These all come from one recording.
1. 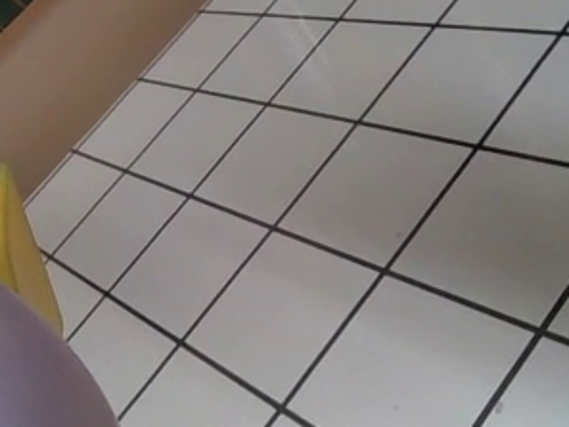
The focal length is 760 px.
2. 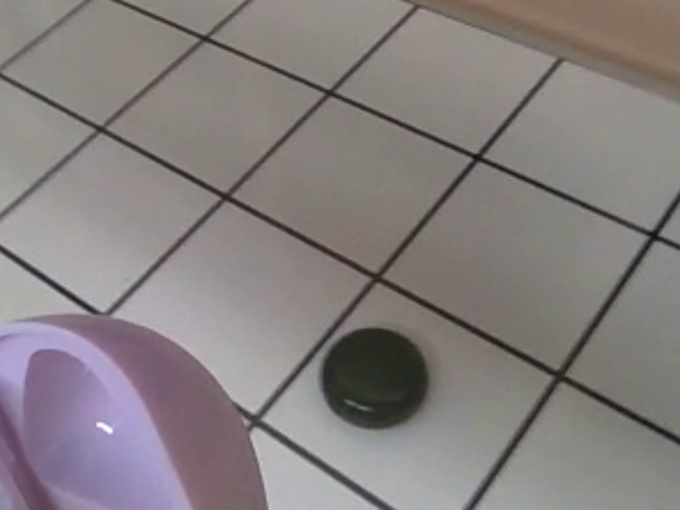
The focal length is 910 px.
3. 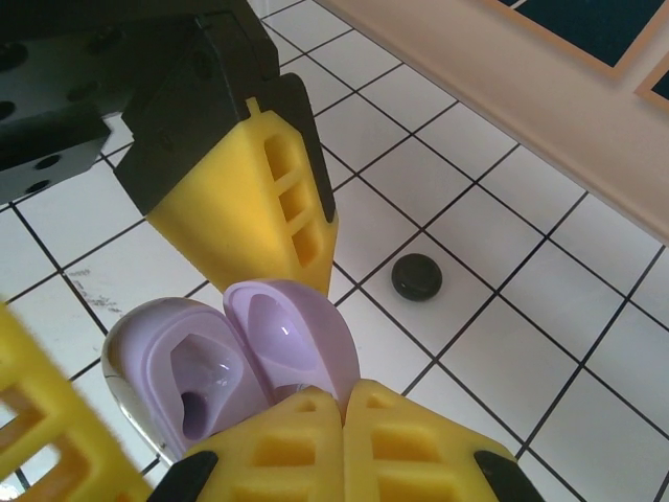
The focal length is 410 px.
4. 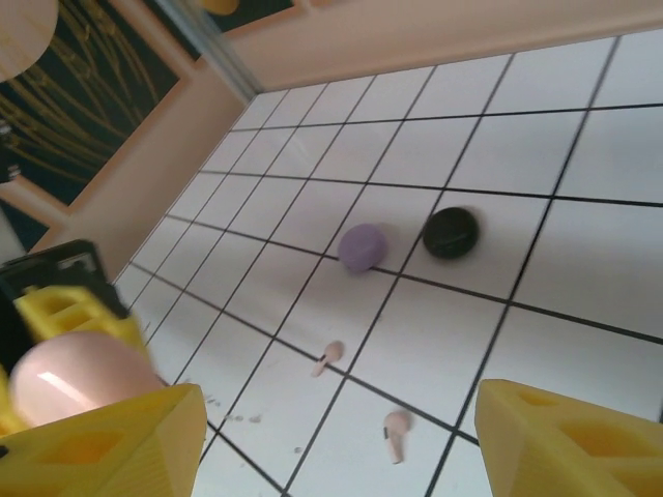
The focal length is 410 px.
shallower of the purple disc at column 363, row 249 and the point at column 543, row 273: point at column 543, row 273
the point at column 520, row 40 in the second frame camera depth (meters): 0.580
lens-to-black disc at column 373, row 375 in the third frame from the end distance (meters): 0.413
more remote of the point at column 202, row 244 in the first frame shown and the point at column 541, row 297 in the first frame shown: point at column 202, row 244 in the first frame shown
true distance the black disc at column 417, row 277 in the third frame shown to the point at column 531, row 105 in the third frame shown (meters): 0.300
